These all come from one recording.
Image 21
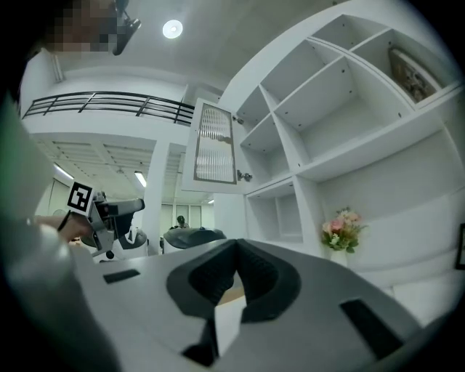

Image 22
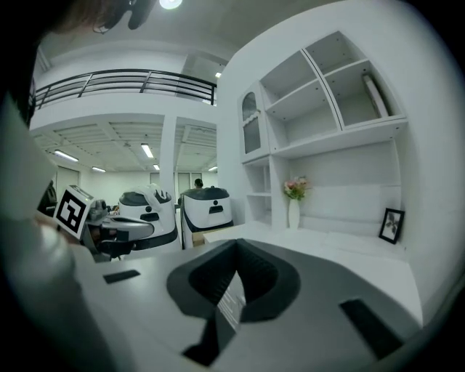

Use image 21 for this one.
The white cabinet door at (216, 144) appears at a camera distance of 0.57 m.
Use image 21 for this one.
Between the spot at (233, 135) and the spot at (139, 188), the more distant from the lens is the spot at (139, 188).
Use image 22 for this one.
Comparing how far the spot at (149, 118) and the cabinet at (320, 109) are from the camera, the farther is the spot at (149, 118).
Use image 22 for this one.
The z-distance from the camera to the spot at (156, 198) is 0.86 m.
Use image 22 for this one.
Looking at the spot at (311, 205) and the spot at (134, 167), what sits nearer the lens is the spot at (311, 205).
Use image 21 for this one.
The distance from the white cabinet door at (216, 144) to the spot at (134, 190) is 5.44 m.
